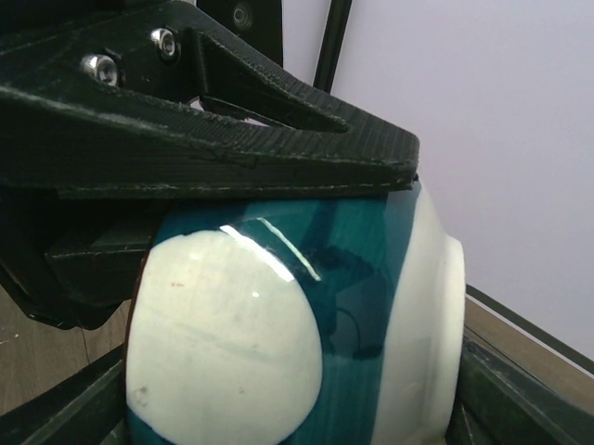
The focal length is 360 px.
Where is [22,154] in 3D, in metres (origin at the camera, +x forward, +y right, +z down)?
(0.061, -0.046, -0.012)

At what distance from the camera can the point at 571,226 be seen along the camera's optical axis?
453 mm

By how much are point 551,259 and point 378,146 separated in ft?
1.711

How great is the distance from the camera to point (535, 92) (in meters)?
0.466

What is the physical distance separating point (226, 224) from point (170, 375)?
0.093 ft

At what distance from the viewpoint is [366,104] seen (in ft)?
2.260

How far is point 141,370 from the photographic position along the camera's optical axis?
0.213 feet

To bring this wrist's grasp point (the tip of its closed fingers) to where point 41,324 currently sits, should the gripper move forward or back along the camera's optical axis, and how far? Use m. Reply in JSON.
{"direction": "forward", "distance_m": 0.256}

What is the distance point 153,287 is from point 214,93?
0.179 feet

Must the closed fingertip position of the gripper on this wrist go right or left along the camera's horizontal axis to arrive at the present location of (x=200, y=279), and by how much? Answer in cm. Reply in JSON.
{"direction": "left", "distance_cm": 1.8}

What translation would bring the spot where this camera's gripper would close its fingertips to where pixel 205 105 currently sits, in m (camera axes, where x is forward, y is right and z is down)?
(0.004, -0.026, -0.067)

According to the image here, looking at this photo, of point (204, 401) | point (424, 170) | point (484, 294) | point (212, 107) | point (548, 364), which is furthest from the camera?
point (424, 170)

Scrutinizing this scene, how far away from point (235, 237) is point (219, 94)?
46mm

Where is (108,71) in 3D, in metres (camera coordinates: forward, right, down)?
(0.070, -0.037, -0.030)

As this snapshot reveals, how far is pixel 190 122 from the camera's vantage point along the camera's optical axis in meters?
0.063

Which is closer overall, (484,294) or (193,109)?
(193,109)

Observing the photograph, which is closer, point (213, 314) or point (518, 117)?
point (213, 314)

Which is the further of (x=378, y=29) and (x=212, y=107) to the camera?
(x=378, y=29)

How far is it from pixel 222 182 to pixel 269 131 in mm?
13

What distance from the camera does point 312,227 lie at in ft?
0.221

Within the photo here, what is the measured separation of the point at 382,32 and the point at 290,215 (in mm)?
681

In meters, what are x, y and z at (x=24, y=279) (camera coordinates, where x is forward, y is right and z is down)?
(0.087, -0.066, 0.014)

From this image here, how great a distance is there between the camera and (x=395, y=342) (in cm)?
6.7

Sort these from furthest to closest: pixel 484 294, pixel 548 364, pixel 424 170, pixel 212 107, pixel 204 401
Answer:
pixel 424 170, pixel 484 294, pixel 548 364, pixel 212 107, pixel 204 401

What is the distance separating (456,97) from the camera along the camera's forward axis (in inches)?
21.63

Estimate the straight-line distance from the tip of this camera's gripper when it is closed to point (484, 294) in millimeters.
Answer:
546

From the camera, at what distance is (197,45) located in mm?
89
